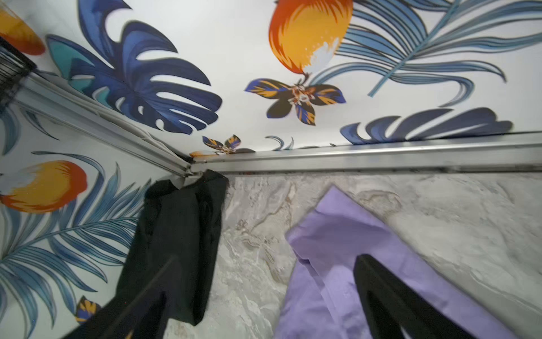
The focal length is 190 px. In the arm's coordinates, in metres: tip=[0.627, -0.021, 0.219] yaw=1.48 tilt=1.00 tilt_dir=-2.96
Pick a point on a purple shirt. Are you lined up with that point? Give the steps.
Purple shirt: pixel (330, 249)
Where the gripper would land if lowered vertically: (324, 264)
Error right in the picture ≈ 0.012 m
Error up in the picture ≈ 0.018 m
Picture right, in the arm's axes = (cos(yaw), sin(yaw)) = (cos(1.48), sin(1.48)) = (0.091, 0.996)
Picture up, in the arm's axes = (-sin(yaw), cos(yaw)) = (-0.996, 0.091)
Move = error right × picture right + error up × picture up = 0.012 × (0.091, 0.996) + 0.018 × (-0.996, 0.091) = (-0.017, 0.014) m
Target = tip + move = (0.627, -0.021) + (-0.017, 0.014) = (0.610, -0.007) m
Distance to move = √((-0.017)² + 0.014²) = 0.022 m
Lined up (within 0.02 m)? 0.022 ≥ 0.02, so no
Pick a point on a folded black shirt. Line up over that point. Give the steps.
Folded black shirt: pixel (175, 235)
Where the gripper would land if lowered vertically: (324, 264)
Error right in the picture ≈ -0.256 m
Error up in the picture ≈ 0.045 m
Picture right, in the arm's axes = (cos(yaw), sin(yaw)) = (cos(1.48), sin(1.48)) = (0.091, 0.996)
Picture up, in the arm's axes = (-sin(yaw), cos(yaw)) = (-0.996, 0.091)
Move = error right × picture right + error up × picture up = -0.256 × (0.091, 0.996) + 0.045 × (-0.996, 0.091) = (-0.068, -0.251) m
Target = tip + move = (0.627, -0.021) + (-0.068, -0.251) = (0.559, -0.272) m
Distance to move = √((-0.068)² + (-0.251)²) = 0.260 m
Already lined up (within 0.02 m)? 0.260 ≥ 0.02, so no
